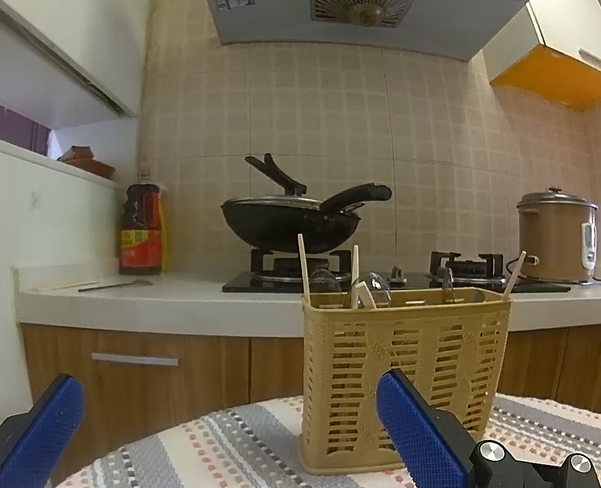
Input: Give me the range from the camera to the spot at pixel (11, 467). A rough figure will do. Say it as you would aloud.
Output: Five centimetres.
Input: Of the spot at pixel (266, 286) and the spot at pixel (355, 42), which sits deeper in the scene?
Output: The spot at pixel (355, 42).
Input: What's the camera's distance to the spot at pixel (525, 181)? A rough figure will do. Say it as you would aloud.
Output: One hundred fifteen centimetres.
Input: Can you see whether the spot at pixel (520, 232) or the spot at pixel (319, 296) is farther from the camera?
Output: The spot at pixel (520, 232).
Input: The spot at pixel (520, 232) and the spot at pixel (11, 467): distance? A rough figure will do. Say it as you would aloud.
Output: One hundred seventeen centimetres.
